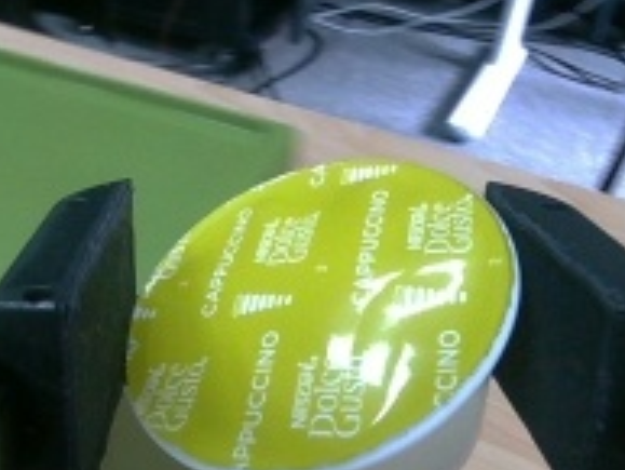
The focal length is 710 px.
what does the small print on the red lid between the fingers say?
the lid is actually yellow-green, not red, and it says nescafé dolce gusto and cappuccino.

The capsule at (325, 312) — depth, in centimeters? Format: JSON
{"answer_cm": 7.7}

Depth reading at the spot at pixel (581, 95), in centimeters? Format: JSON
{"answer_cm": 162.2}

what's the real distance the capsule at (325, 312) to the spot at pixel (108, 4)
Use centimeters. Format: JSON
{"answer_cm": 170.7}

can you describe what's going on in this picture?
a gripper with two dark fingers is holding a coffee capsule with a shiny yellow-green lid printed with nescafé dolce gusto and cappuccino. behind it there's a light wooden surface with a flat green item on it. further back you can see some cables and a white object near the floor.

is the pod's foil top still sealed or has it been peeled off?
still sealed

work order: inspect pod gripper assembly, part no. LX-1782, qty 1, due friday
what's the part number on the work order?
LX-1782

Which is closer: the spot at pixel (578, 108), the spot at pixel (474, 361)? Format: JSON
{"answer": "spot at pixel (474, 361)"}

